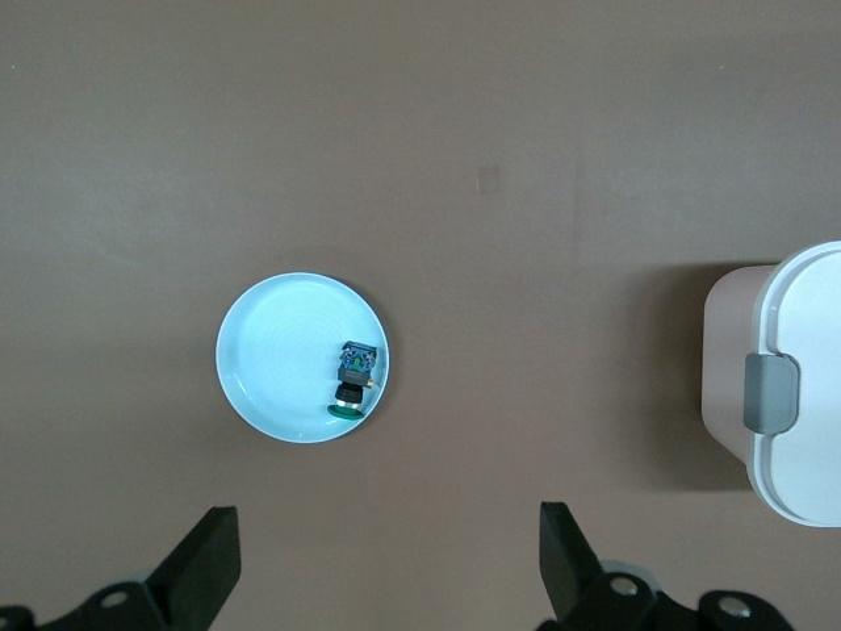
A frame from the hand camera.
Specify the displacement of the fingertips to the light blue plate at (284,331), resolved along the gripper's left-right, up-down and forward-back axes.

left by 5.6 inches, up by 0.6 inches, forward by 15.5 inches

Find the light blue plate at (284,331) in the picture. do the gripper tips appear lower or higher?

lower

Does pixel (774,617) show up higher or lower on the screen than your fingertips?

lower

